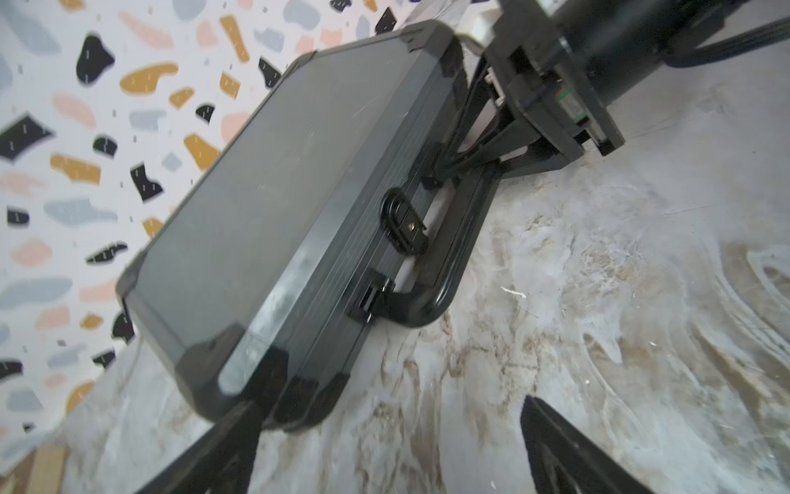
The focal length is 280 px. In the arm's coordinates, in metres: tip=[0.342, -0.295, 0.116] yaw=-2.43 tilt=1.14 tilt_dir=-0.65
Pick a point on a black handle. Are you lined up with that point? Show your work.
Black handle: at (415, 307)
Spot straight below the gripper: (458, 438)
Error right in the picture ~ -0.006 m
Error up in the picture ~ 0.061 m
Picture right, in the arm's axes = (cos(yaw), sin(yaw)) = (cos(-2.43), sin(-2.43)) = (-0.757, -0.653)
Picture up, in the arm's axes = (-sin(yaw), cos(yaw)) = (0.653, -0.757)
Move = error right * picture right + error up * picture up = -0.006 * (-0.757, -0.653) + 0.061 * (0.653, -0.757) = (0.044, -0.042) m
New position = tip + move = (0.342, -0.295) + (0.044, -0.042) = (0.386, -0.337) m
Distance to move = sqrt(0.044**2 + (-0.042)**2) = 0.061 m
Lined up (within 0.02 m)? 0.061 >= 0.02, so no
